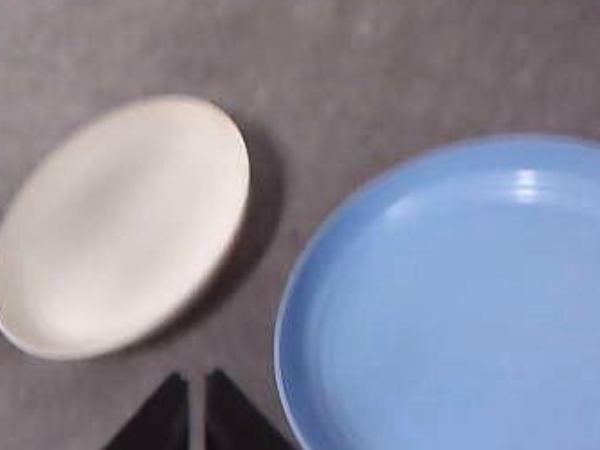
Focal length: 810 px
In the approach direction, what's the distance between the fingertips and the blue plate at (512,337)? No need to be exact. Approx. 22 centimetres
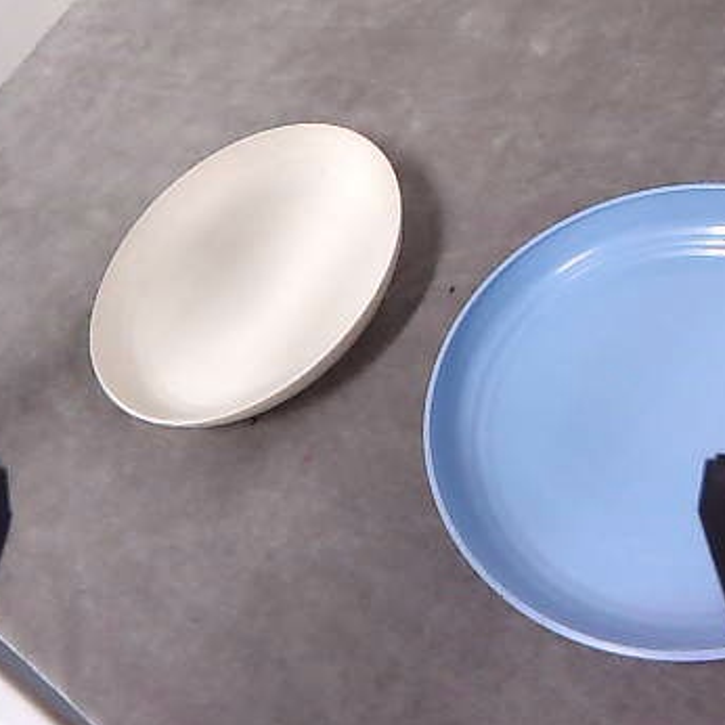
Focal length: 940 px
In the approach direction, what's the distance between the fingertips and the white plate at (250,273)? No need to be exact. Approx. 39 centimetres
